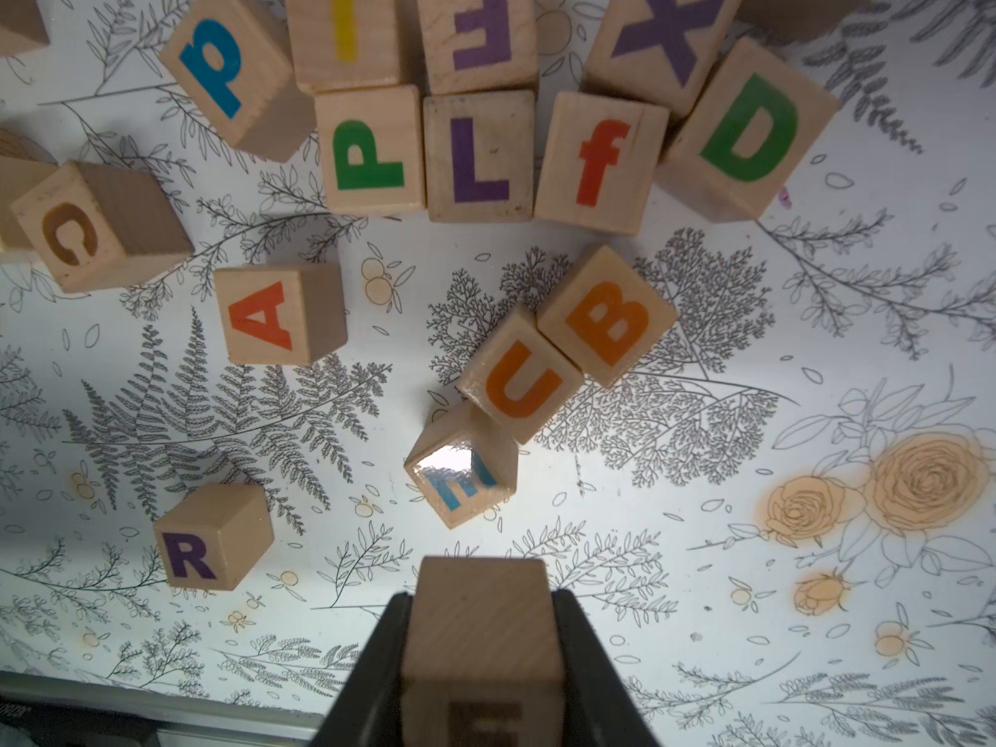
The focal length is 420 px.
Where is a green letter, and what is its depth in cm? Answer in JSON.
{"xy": [759, 97], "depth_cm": 10.3}
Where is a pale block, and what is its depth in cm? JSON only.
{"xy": [480, 667], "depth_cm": 7.1}
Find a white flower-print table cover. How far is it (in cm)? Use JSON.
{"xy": [796, 512], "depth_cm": 16.3}
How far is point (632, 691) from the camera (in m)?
0.197
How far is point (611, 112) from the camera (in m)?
0.107
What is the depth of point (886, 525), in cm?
16.0
